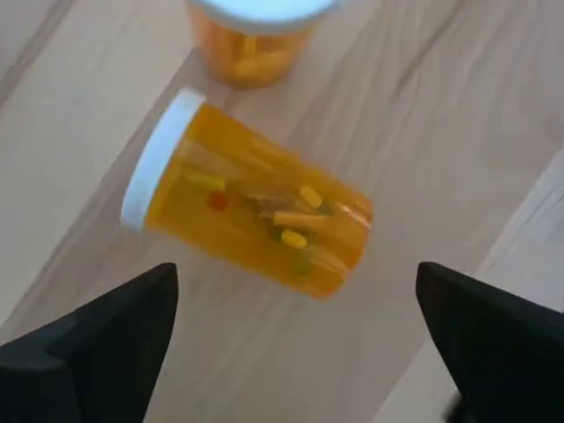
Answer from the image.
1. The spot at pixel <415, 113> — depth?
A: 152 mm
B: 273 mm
A
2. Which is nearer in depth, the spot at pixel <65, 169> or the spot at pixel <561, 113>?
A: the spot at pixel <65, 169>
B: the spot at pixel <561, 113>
A
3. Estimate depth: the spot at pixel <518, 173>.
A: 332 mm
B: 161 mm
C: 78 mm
B
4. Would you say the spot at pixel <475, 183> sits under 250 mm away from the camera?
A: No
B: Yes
B
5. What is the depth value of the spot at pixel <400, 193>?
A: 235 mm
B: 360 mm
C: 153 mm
C
